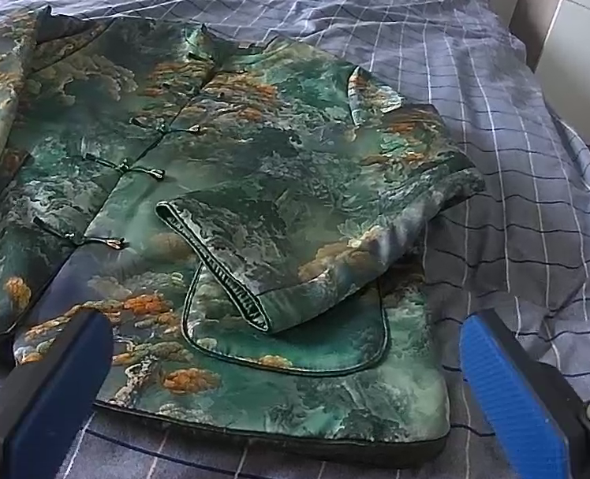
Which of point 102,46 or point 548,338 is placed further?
point 102,46

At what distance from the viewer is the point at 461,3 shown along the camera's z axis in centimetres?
123.2

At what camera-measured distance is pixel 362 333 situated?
30.9 cm

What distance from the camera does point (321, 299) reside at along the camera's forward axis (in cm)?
31.5

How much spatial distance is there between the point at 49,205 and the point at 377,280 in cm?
26.1

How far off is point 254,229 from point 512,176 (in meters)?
0.357

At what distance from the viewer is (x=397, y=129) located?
0.476 metres

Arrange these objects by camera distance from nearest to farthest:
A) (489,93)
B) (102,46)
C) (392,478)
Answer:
(392,478)
(102,46)
(489,93)

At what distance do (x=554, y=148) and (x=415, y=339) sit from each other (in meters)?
0.441

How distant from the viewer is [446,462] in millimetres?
270

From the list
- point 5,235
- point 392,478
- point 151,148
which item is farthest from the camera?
point 151,148

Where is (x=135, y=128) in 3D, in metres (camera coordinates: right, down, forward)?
(-0.159, -0.107, 0.460)

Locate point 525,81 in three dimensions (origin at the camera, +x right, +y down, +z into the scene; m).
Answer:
(0.435, -0.284, 0.810)

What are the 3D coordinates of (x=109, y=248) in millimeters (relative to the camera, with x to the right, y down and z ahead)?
(-134, 9, 337)

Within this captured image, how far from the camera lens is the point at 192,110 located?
1.656ft

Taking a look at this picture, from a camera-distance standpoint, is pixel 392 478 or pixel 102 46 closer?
pixel 392 478

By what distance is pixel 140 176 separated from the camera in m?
0.404

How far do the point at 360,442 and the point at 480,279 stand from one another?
0.223m

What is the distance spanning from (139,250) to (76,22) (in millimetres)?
426

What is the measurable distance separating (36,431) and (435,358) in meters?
0.265

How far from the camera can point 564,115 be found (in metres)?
1.729

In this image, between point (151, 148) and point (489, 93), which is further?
point (489, 93)

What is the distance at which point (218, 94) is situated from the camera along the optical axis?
21.51 inches
